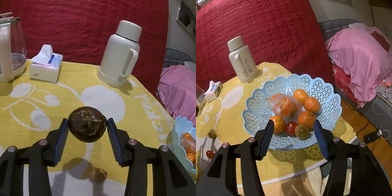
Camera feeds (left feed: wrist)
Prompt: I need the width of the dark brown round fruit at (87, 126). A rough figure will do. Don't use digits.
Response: four centimetres

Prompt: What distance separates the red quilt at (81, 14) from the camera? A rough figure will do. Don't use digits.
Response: sixty-nine centimetres

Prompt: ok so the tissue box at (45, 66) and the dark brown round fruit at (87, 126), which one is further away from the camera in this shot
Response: the tissue box

